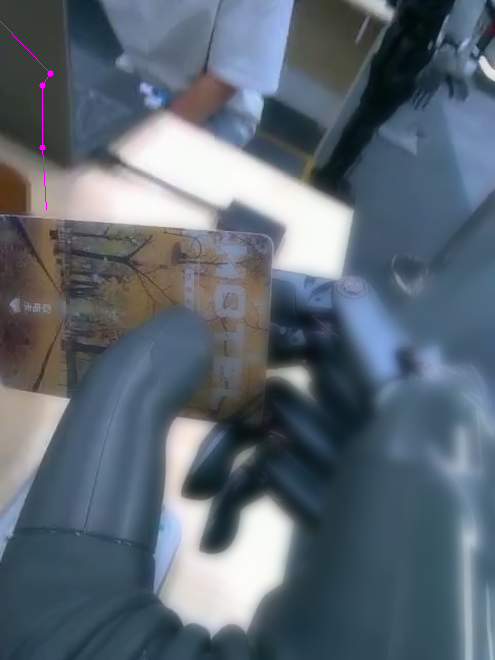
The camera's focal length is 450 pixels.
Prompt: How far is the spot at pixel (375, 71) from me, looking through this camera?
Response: 1845 mm

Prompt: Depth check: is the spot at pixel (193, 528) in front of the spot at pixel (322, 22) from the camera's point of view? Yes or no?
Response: Yes

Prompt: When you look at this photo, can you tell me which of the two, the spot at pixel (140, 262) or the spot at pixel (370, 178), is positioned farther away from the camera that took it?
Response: The spot at pixel (370, 178)

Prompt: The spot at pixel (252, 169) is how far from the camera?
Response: 584 mm

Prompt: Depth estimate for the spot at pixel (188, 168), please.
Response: 530 mm

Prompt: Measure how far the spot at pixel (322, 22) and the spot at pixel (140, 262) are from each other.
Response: 2549 mm

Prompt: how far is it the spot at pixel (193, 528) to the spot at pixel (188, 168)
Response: 410 mm

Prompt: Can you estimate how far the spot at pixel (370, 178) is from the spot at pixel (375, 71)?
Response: 811 mm

